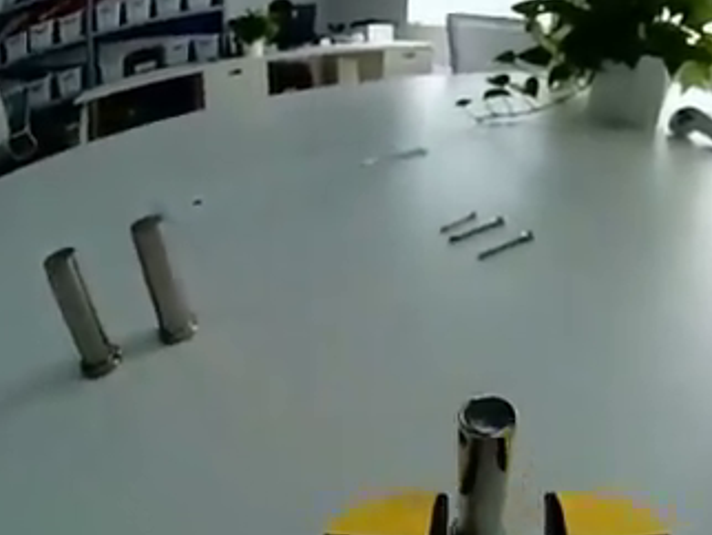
Q: What's the distance to the spot at pixel 606,76 from the camera position? Round it. Tell me briefly.
A: Roughly 0.64m from the viewpoint.
Q: I need to know which of the spot at pixel 235,155 and the spot at pixel 224,14 is farther from the camera. Tell me briefly.
A: The more distant is the spot at pixel 224,14.
Q: Which one is closer up, the spot at pixel 317,443 or the spot at pixel 270,67? Tell me briefly.
A: The spot at pixel 317,443 is nearer.
Q: Kindly provide the distance between the spot at pixel 606,76 and the spot at pixel 195,434. Round it. Tell me briefly.
A: It comes to 0.76m.
